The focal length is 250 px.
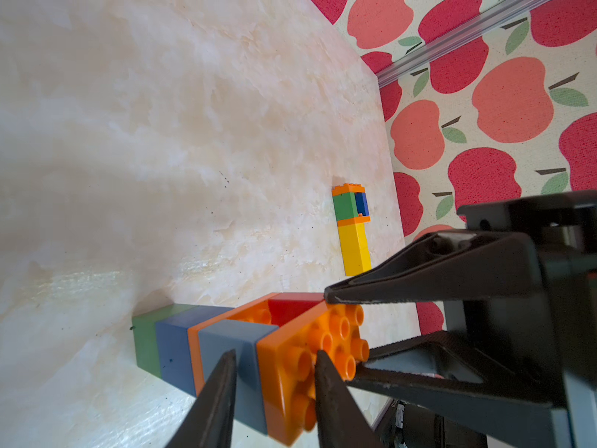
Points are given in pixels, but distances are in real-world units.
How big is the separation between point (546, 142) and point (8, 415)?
2.927 ft

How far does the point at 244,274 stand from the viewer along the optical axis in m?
0.250

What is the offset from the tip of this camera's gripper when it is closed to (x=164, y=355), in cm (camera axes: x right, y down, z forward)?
(-6.7, 2.1, 4.1)

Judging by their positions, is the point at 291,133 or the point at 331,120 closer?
the point at 291,133

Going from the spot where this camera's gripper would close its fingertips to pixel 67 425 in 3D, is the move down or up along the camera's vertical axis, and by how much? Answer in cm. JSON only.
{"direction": "down", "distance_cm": 5.8}

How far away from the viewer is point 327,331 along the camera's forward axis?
102 millimetres

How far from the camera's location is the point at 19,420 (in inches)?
4.60

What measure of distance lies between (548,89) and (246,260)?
769mm

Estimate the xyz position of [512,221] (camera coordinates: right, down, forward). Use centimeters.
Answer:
(9.2, -0.1, 11.8)

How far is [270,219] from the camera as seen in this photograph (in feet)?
0.965

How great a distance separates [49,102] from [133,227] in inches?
3.49

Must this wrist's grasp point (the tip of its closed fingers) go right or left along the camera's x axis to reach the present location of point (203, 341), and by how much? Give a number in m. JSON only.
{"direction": "left", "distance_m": 0.033}

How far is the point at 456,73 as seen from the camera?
709mm

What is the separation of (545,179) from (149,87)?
788mm

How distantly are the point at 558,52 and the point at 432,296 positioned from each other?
0.802 metres

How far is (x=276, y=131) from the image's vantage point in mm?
328

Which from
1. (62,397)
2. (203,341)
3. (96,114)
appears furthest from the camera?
(96,114)

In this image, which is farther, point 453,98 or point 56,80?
point 453,98

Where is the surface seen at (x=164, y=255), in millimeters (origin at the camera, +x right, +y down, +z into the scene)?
(-106, 23, 188)

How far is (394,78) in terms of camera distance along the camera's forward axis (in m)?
0.792

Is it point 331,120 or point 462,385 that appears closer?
point 462,385

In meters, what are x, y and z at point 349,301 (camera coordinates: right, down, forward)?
(0.023, 0.033, 0.119)

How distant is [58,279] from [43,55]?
0.440 ft

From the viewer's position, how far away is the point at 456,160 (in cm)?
70.8

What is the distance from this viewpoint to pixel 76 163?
0.492 ft

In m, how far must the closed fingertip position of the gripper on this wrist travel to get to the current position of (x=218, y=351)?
0.025

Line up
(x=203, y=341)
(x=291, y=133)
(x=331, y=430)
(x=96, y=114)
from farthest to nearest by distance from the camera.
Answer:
(x=291, y=133)
(x=96, y=114)
(x=203, y=341)
(x=331, y=430)
